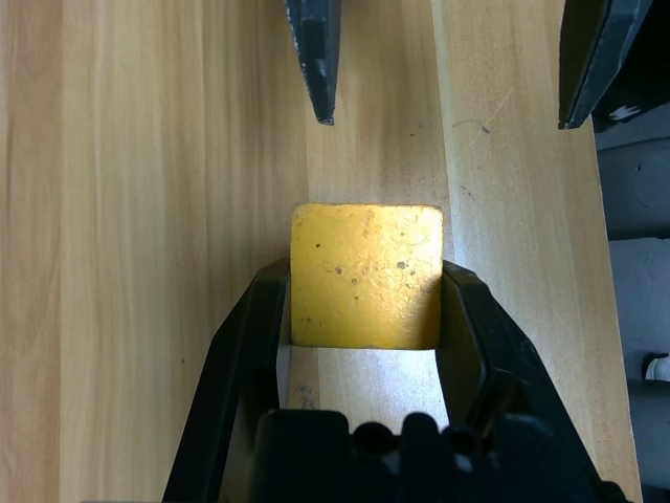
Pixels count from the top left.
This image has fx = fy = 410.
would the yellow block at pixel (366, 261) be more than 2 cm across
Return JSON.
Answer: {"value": true}
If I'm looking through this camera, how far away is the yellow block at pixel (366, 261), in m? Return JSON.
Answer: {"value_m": 0.110}
